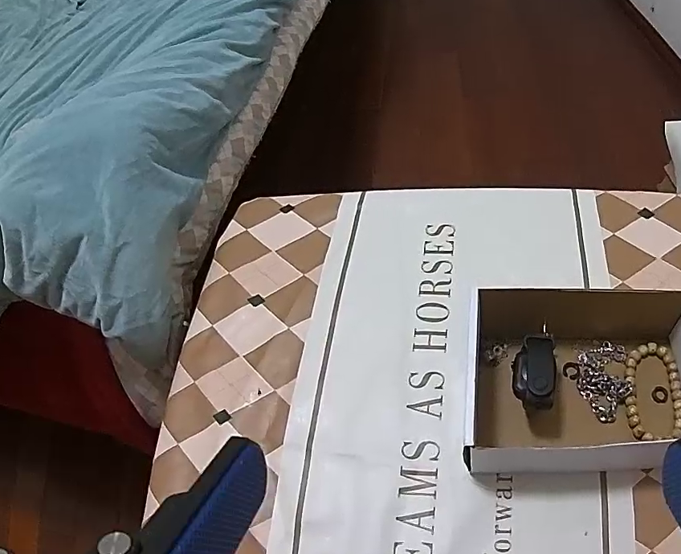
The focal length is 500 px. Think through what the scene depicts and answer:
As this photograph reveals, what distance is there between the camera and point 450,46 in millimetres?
1576

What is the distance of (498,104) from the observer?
4.304 ft

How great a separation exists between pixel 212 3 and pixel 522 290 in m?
0.715

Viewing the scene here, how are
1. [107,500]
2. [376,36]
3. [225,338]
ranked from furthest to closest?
1. [376,36]
2. [107,500]
3. [225,338]

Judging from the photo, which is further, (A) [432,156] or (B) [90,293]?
(A) [432,156]

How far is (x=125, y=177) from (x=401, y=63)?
1.316 m

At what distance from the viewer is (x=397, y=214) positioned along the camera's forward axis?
1.646 ft

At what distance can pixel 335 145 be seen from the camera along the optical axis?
1.330 meters

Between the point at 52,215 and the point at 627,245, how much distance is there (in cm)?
56.2

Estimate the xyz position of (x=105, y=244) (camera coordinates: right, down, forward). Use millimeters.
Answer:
(-229, -33, 437)

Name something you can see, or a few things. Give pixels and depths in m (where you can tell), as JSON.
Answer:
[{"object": "wooden bead bracelet", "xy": [654, 391]}, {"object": "checked cloth", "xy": [265, 330], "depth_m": 0.450}, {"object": "blue duvet", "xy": [55, 114], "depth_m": 0.491}, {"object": "black watch", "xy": [536, 375], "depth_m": 0.308}, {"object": "silver chain", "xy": [600, 383]}, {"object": "shallow white cardboard box", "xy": [482, 460], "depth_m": 0.295}]

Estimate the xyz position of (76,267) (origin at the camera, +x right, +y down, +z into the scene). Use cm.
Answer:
(-26.0, -1.2, 43.1)

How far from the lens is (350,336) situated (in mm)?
426

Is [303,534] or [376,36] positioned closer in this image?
[303,534]

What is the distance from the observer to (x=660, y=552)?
0.252 metres

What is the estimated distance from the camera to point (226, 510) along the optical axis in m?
0.094

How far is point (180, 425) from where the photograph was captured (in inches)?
16.15

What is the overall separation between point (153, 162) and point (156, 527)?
47.3 cm
